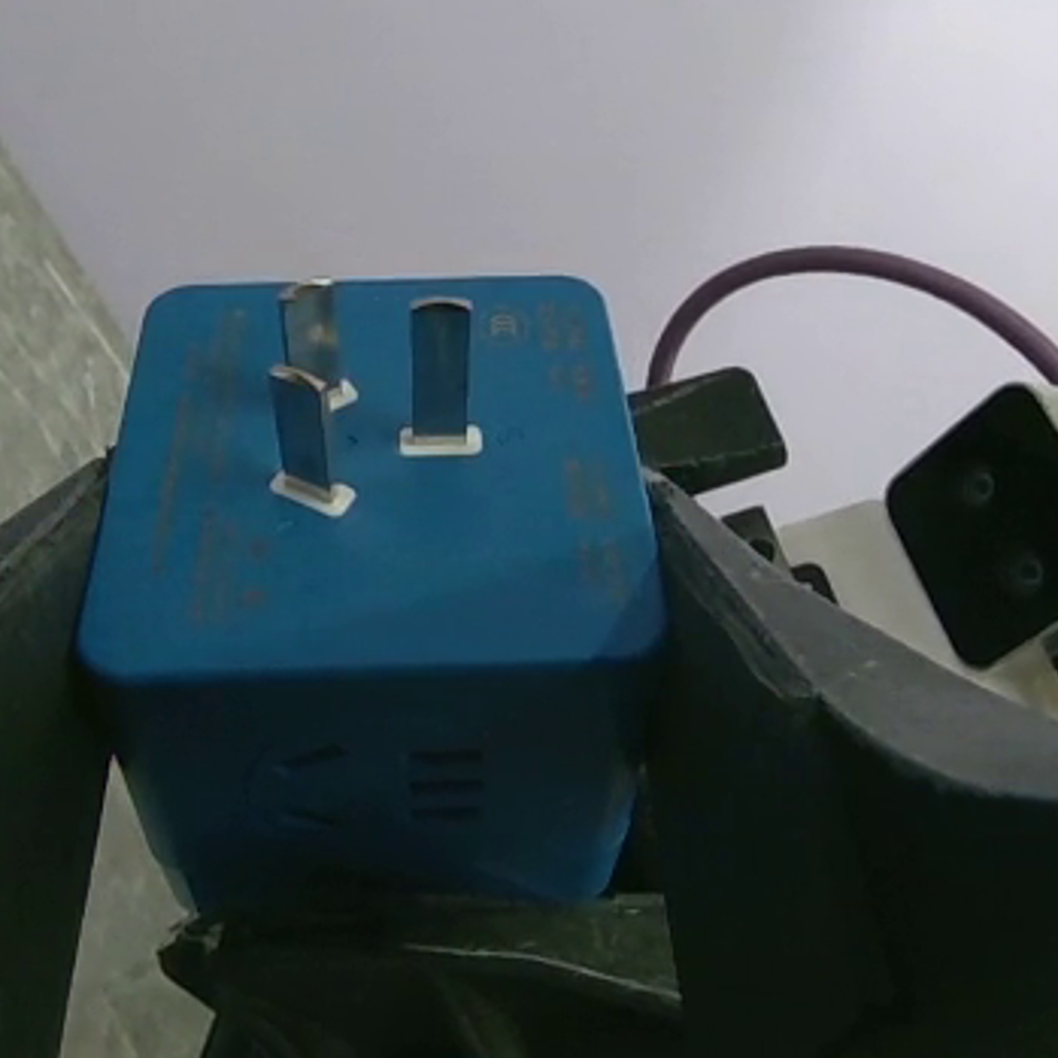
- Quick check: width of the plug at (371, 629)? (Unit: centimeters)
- ~5.7 cm
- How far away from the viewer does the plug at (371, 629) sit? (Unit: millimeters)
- ~117 mm
